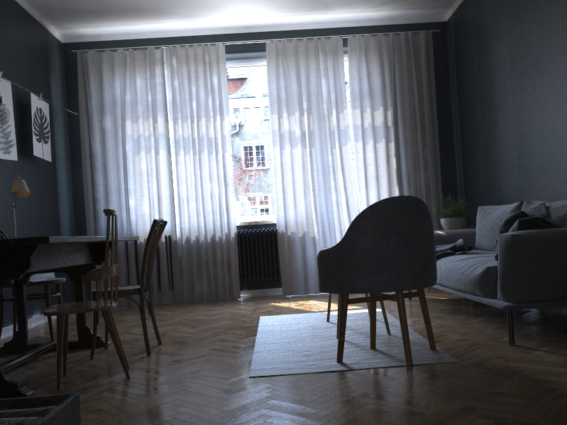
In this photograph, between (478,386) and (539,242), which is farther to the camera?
(539,242)

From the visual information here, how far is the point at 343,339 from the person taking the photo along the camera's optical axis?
2823 millimetres

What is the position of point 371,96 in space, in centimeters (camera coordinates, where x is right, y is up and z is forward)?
(95, 126, 617)

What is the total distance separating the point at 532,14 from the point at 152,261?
3.40 metres

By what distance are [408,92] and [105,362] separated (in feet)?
14.2

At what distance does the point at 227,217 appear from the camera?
20.0 ft

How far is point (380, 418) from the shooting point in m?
1.95

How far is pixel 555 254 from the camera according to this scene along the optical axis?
2873 millimetres

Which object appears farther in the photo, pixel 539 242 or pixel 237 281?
pixel 237 281

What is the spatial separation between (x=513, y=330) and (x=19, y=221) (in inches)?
160

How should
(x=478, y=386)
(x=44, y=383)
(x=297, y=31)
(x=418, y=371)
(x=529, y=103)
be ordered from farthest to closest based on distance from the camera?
(x=297, y=31), (x=529, y=103), (x=44, y=383), (x=418, y=371), (x=478, y=386)

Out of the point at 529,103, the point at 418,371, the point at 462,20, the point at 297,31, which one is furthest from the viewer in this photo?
the point at 297,31

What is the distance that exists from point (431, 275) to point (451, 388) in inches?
27.0

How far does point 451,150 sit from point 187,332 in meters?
3.78

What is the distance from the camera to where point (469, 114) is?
19.2 feet

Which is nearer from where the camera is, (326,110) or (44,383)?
(44,383)

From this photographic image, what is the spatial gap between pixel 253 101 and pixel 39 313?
3.19 m

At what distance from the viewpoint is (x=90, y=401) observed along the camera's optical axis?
96.1 inches

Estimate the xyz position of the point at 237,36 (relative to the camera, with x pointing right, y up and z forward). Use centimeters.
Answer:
(-51, 196, 639)

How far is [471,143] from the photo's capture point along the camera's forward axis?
586cm

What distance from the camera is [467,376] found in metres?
2.40

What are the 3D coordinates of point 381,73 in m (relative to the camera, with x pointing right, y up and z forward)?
(1.07, 1.52, 6.21)

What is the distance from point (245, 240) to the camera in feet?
20.7
